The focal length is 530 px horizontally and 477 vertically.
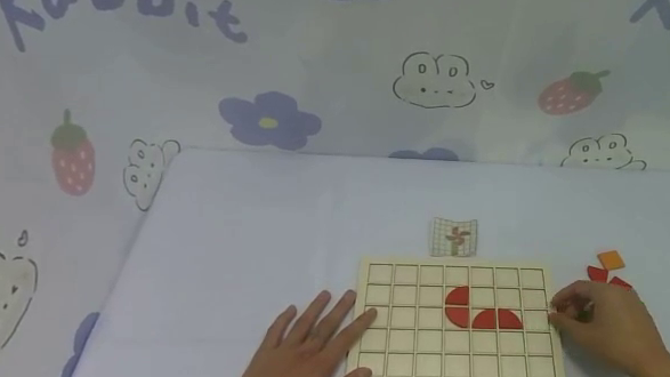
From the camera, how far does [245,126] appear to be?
702mm

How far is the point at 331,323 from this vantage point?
556mm

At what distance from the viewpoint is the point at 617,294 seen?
467mm

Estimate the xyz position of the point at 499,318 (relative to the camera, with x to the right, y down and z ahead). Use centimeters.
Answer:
(17.4, 15.5, 53.9)

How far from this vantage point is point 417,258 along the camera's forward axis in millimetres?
610

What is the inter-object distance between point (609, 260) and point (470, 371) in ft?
0.758

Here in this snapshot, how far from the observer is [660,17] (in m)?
0.474

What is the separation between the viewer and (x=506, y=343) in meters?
0.519

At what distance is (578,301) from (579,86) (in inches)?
10.58

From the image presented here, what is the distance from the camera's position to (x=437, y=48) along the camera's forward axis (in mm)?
558

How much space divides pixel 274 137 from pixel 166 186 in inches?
5.85

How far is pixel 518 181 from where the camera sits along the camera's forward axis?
2.229ft

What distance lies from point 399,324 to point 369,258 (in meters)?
0.100

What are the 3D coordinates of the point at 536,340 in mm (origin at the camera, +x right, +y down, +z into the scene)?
(208, 178, 516)

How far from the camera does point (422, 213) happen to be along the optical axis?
65.1 cm

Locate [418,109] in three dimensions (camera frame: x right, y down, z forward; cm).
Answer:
(10.0, -10.5, 63.9)
